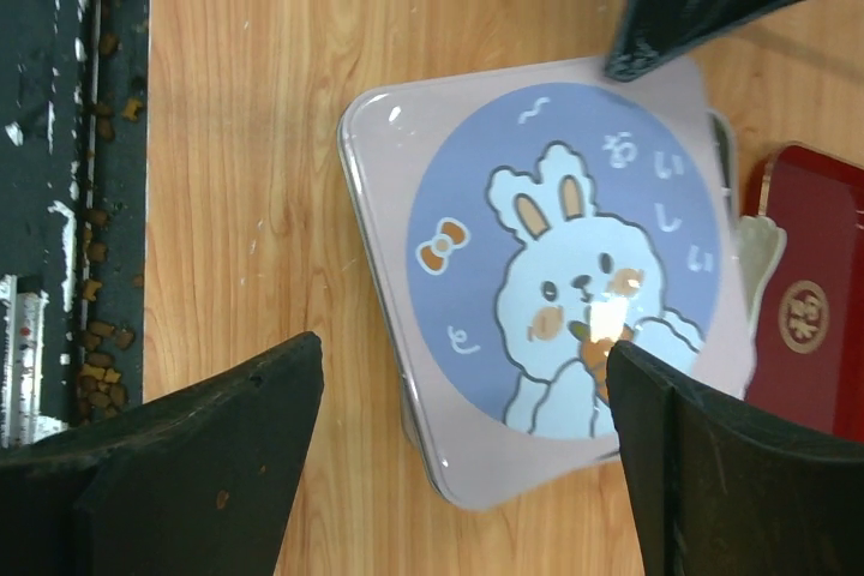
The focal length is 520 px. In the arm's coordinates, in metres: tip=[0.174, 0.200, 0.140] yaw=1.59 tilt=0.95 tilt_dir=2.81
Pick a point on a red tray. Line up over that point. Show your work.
Red tray: pixel (838, 204)
Spot straight below the gripper: (401, 328)
Offset right in the image ≈ 0.375 m
Offset up in the image ≈ 0.079 m
Image right, in the arm's axes = (cos(yaw), sin(yaw)) = (cos(1.59), sin(1.59)) = (-0.019, 1.000)
Image up, in the arm's axes = (-sin(yaw), cos(yaw)) = (-1.000, -0.019)
Move = offset right × image right + offset up × image up = 0.375 × (-0.019, 1.000) + 0.079 × (-1.000, -0.019) = (-0.086, 0.373) m
Target = tip + move = (0.174, 0.200) + (-0.086, 0.373) = (0.088, 0.573) m
Length of the move = √((-0.086)² + 0.373²) = 0.383 m
Already lined up (within 0.02 m)? 0.383 ≥ 0.02, so no
